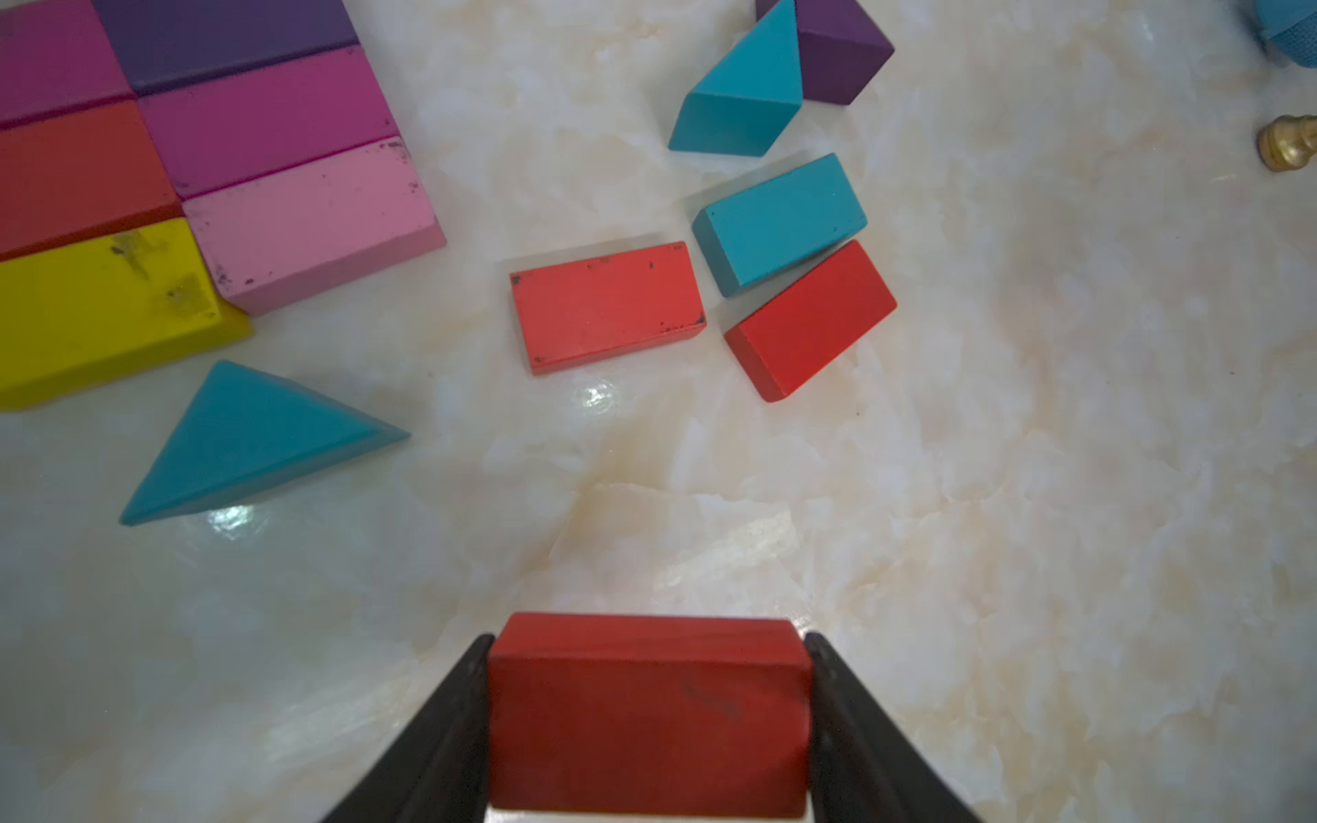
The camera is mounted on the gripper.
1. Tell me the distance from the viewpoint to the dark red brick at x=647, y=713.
Maybe 3.1 inches.
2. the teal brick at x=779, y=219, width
I'd put it at 1.2 inches.
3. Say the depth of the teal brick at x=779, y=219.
Estimated at 6.5 inches.
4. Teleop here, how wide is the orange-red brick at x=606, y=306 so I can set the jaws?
Roughly 1.2 inches.
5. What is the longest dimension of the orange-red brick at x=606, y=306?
Around 2.3 inches long.
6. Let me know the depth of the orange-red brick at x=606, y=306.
Estimated at 5.8 inches.
